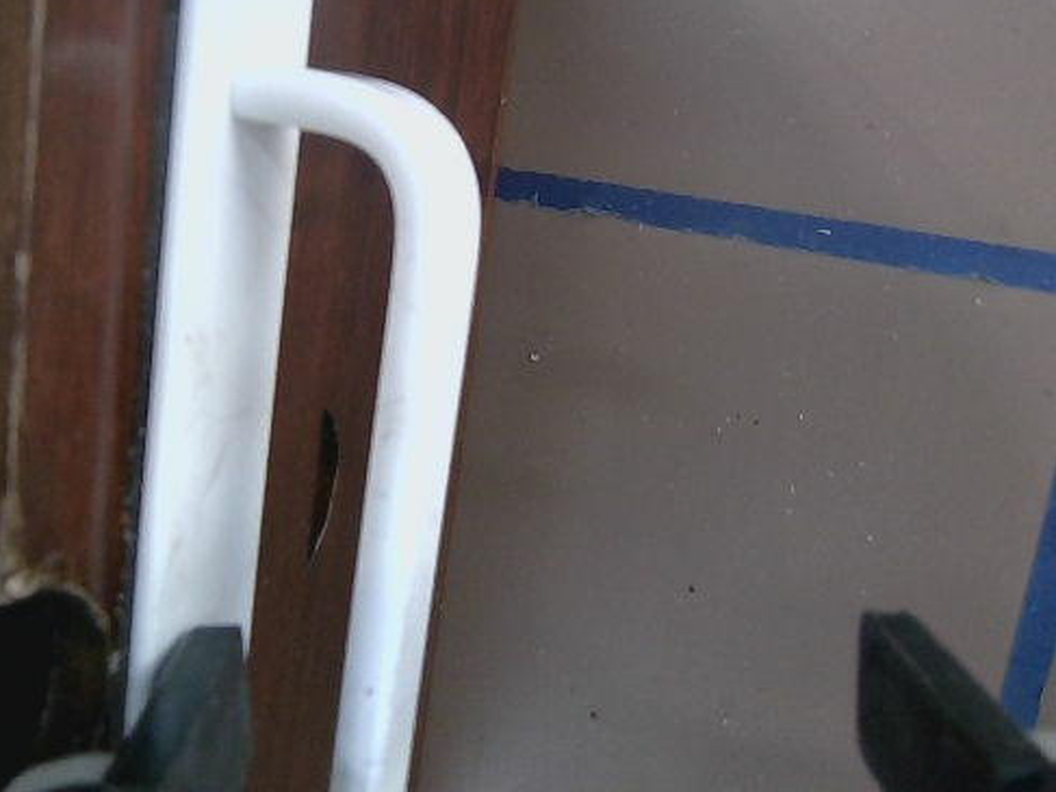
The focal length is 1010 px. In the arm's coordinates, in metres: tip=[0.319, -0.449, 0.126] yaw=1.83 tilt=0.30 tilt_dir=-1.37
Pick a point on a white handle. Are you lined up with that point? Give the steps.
White handle: at (252, 92)
Going straight down, the gripper lands at: (653, 442)
Error right in the image ≈ -0.025 m
Error up in the image ≈ 0.083 m
Image right, in the arm's axes = (cos(yaw), sin(yaw)) = (cos(1.83), sin(1.83)) = (-0.256, 0.967)
Image up, in the arm's axes = (-sin(yaw), cos(yaw)) = (-0.967, -0.256)
Move = error right * image right + error up * image up = -0.025 * (-0.256, 0.967) + 0.083 * (-0.967, -0.256) = (-0.074, -0.045) m
New position = tip + move = (0.319, -0.449) + (-0.074, -0.045) = (0.245, -0.494) m
Distance to move = sqrt((-0.074)^2 + (-0.045)^2) = 0.087 m
Lined up (within 0.02 m)? 0.087 >= 0.02, so no
